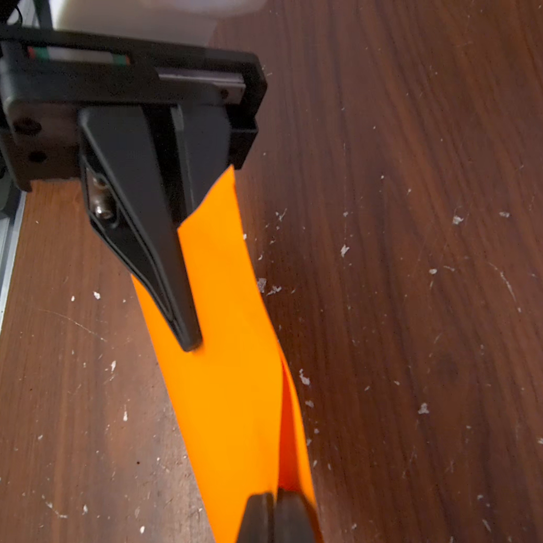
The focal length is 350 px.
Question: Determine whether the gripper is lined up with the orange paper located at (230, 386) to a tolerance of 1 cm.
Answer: No

